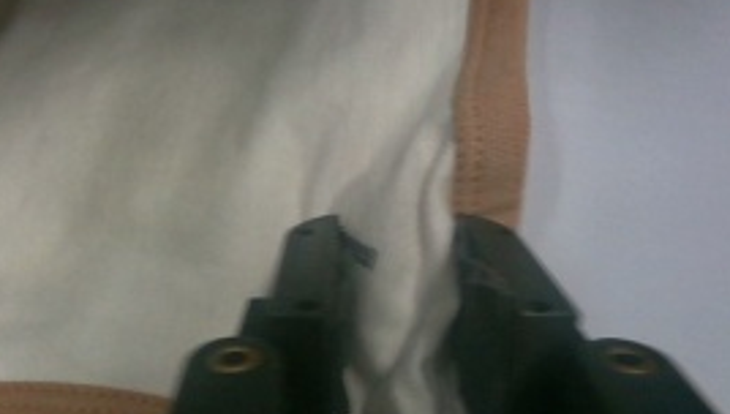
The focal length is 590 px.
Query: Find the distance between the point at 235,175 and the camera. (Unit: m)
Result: 0.108
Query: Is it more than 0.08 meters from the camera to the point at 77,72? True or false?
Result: true
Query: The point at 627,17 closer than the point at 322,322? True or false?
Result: false
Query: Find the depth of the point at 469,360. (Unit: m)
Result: 0.084
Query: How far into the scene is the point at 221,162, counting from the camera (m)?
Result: 0.110
